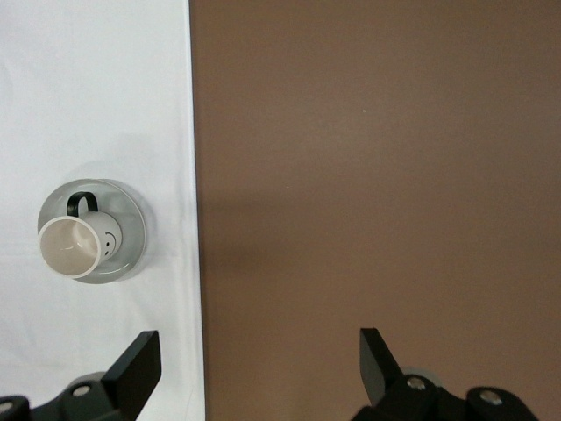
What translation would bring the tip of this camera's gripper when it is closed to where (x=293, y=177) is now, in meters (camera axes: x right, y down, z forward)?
(0.029, -0.118, 0.416)

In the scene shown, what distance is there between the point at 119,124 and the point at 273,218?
0.998 feet

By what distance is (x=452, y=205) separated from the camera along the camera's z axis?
58.3 cm

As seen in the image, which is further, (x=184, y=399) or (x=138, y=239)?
(x=184, y=399)

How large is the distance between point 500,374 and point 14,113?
0.977m

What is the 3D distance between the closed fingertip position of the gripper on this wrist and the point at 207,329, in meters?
0.497

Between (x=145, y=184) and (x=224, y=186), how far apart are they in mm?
138

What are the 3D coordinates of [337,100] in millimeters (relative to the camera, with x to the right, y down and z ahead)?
(91, -184, 561)

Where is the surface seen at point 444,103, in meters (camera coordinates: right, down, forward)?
(0.269, -0.179, 0.560)

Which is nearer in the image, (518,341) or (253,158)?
(253,158)

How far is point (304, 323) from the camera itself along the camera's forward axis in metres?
0.615

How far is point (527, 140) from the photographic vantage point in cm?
56.6

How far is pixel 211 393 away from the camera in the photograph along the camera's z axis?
636 mm

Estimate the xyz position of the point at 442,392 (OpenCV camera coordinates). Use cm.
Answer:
(4.9, 5.5, 10.3)

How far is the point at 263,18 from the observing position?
21.36 inches

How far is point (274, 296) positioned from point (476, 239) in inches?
14.53

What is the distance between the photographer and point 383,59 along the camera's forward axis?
0.550 meters

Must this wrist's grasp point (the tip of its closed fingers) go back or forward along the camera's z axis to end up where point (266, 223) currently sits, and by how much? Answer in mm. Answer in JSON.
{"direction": "forward", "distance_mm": 427}

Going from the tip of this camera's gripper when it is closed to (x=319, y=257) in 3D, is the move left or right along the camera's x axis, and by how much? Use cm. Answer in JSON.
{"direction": "right", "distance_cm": 7.5}

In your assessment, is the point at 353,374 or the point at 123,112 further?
the point at 353,374

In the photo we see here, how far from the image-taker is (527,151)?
0.568 meters

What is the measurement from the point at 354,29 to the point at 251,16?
0.551 feet

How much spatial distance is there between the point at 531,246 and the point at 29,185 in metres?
0.886

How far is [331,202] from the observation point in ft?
1.917

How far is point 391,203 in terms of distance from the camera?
58.4cm
